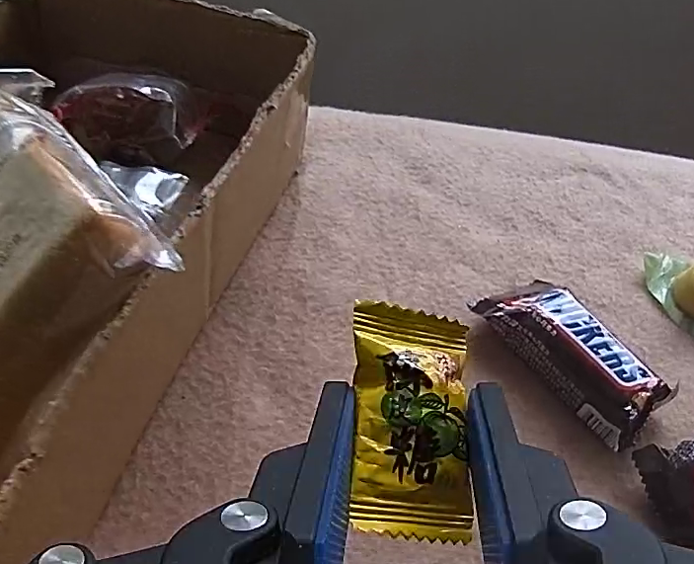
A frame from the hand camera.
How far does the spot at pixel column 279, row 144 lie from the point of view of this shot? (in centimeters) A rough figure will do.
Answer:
22 centimeters.
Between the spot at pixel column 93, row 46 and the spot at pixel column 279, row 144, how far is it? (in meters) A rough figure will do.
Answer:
0.13 meters.
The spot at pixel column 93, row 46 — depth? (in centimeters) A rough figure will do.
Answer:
27 centimeters.
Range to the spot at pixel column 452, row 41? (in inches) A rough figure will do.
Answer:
27 inches.
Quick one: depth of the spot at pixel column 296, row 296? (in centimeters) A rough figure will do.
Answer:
22 centimeters.
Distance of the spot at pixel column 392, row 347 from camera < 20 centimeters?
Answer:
Yep.
